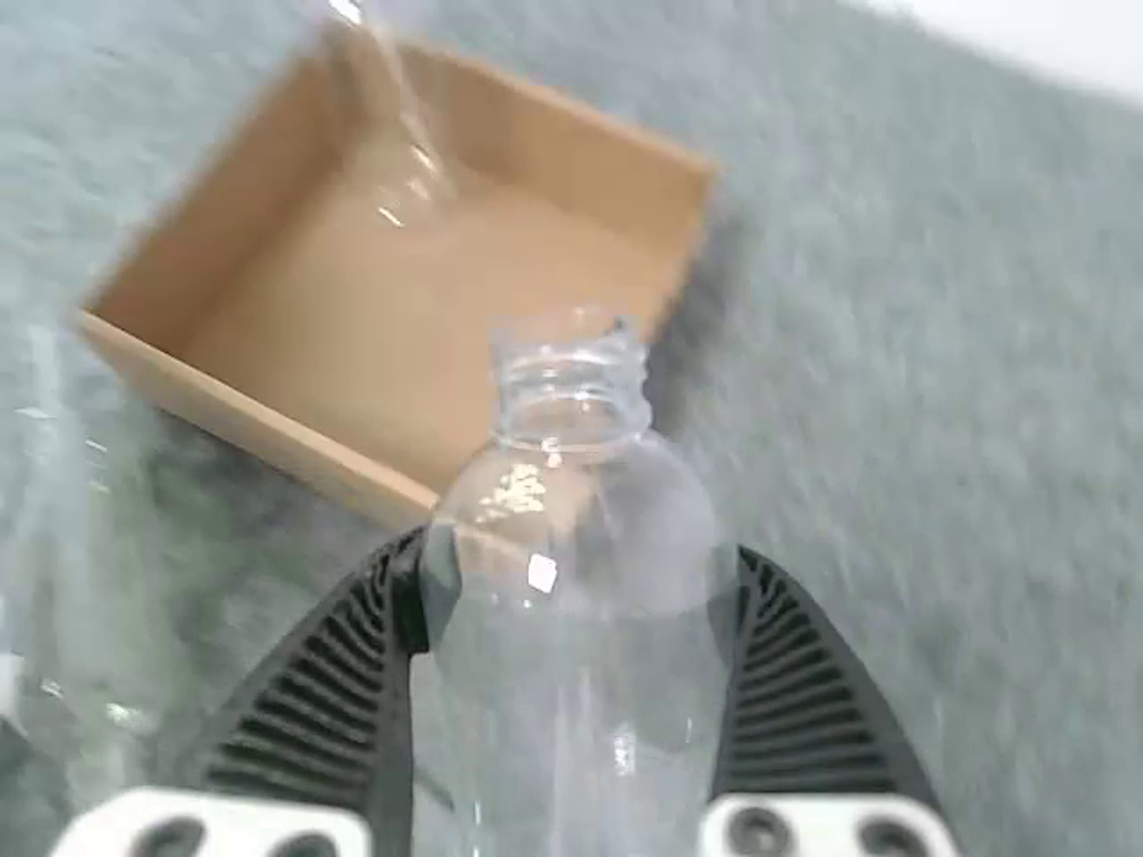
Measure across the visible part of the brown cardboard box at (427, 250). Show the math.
True size ≈ 16.6 cm
Endpoints: (256, 454), (558, 96)
Size in the image = √((558 − 256)² + (454 − 96)²) = 468 px
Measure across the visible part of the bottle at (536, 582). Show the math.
True size ≈ 4.6 cm
Endpoints: (422, 582), (736, 582)
Size in the image = 736 − 422 = 314 px
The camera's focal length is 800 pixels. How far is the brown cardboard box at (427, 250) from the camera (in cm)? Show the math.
Depth = focal length × true size ÷ size in the image = 800 × 16.6 ÷ 468 = 28.4 cm
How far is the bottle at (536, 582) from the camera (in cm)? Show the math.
Depth = focal length × true size ÷ size in the image = 800 × 4.6 ÷ 314 = 11.7 cm
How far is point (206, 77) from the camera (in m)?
0.363
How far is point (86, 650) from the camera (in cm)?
25.5
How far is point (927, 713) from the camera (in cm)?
26.5
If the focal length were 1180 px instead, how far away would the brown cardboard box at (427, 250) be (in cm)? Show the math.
Depth = focal length × true size ÷ size in the image = 1180 × 16.6 ÷ 468 = 41.9 cm
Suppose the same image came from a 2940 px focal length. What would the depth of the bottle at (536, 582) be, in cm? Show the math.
Depth = focal length × true size ÷ size in the image = 2940 × 4.6 ÷ 314 = 43.1 cm
